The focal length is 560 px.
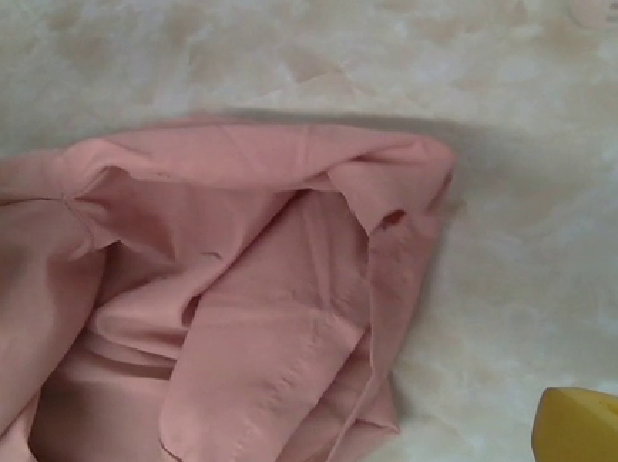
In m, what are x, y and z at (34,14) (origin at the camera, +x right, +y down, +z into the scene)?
(-0.262, -0.207, 0.503)

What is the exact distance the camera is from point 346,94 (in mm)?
375

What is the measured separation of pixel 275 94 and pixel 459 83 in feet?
0.401

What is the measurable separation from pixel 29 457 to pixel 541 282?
0.256 meters

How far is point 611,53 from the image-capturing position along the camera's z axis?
0.340 meters

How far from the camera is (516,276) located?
0.301 metres

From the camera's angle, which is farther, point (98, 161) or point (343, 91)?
point (343, 91)

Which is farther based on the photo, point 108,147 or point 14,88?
point 14,88

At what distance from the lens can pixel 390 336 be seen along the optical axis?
0.284 m

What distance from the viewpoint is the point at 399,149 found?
11.54 inches

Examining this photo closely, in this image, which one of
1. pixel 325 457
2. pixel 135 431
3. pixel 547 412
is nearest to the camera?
pixel 547 412

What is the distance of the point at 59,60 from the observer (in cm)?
46.6

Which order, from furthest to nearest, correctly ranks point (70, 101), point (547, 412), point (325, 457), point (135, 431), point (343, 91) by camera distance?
point (70, 101) → point (343, 91) → point (135, 431) → point (325, 457) → point (547, 412)

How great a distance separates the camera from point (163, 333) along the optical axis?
0.292m

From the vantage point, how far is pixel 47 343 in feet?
0.836

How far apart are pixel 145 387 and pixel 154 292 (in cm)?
4.9

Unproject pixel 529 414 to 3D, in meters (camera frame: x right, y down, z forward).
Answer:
(0.102, 0.085, 0.274)

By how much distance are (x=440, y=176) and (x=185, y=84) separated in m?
0.214

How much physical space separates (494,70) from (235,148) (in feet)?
0.575

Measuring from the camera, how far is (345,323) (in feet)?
0.933

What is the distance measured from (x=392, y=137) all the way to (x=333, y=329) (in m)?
0.102

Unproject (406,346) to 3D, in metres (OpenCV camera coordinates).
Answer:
(0.050, 0.060, 0.300)

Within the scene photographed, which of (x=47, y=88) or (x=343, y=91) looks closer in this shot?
(x=343, y=91)
